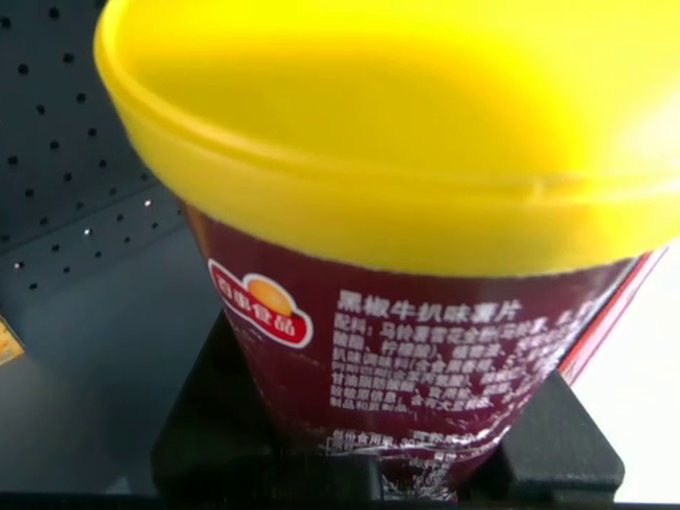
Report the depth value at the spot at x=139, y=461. Roughly 27.9 centimeters.
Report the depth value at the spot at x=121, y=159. Roughly 32.6 centimeters.
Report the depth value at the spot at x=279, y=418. Roughly 6.8 centimeters.
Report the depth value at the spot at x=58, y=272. Roughly 33.9 centimeters.
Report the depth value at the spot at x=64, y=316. Roughly 33.4 centimeters.
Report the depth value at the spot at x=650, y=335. Roughly 43.8 centimeters.
